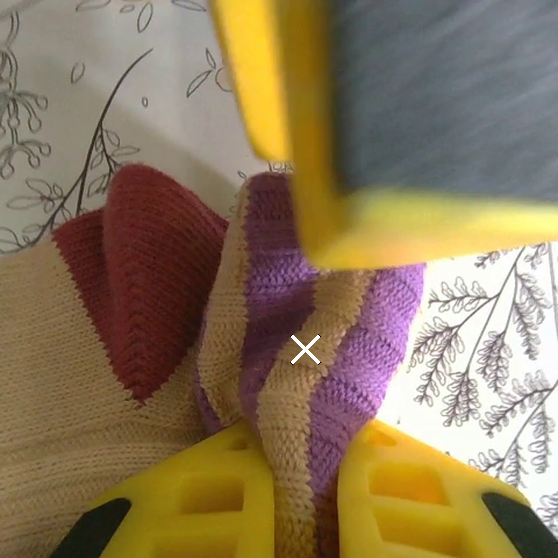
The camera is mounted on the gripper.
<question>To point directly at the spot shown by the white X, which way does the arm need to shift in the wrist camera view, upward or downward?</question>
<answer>Up in the wrist-cam view.</answer>
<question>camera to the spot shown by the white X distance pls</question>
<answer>Approximately 3.1 in.</answer>
